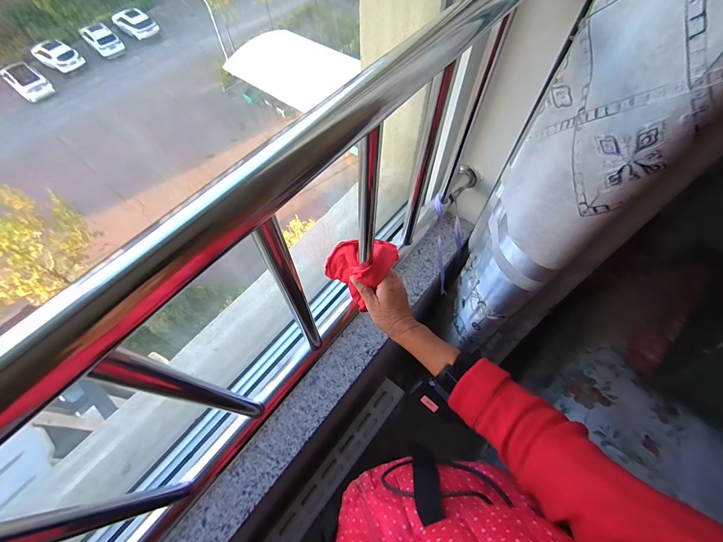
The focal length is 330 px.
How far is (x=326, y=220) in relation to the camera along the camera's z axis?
83.6cm

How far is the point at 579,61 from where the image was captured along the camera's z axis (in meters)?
0.354

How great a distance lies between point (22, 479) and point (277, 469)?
2.292 feet

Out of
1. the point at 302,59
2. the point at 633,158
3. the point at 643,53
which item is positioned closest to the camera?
the point at 643,53

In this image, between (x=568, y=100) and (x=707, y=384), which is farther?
(x=707, y=384)

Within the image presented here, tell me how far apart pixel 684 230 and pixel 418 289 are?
87.5 centimetres

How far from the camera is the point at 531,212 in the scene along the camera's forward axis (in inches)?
17.83

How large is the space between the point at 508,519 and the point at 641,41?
0.422m

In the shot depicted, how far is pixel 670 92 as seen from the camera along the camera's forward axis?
0.270m

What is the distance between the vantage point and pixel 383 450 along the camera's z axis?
3.448 ft

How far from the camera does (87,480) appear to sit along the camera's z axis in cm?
58.5

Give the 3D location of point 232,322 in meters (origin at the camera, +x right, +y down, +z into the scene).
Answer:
(-0.280, 0.111, 0.712)

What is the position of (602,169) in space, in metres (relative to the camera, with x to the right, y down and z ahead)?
(0.253, -0.106, 0.344)

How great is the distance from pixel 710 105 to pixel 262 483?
0.733 m

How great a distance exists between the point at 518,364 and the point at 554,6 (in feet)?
3.657

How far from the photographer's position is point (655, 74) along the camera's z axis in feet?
0.899

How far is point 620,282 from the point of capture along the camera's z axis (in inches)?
39.39

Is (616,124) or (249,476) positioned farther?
(249,476)

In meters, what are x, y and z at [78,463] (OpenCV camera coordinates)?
(-0.453, 0.308, 0.525)

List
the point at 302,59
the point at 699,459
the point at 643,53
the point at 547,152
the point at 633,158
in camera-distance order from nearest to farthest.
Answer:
the point at 643,53 < the point at 633,158 < the point at 547,152 < the point at 302,59 < the point at 699,459

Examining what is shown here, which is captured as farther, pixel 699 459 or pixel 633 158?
pixel 699 459

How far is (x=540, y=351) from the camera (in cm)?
118.2

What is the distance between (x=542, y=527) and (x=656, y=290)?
40.45 inches
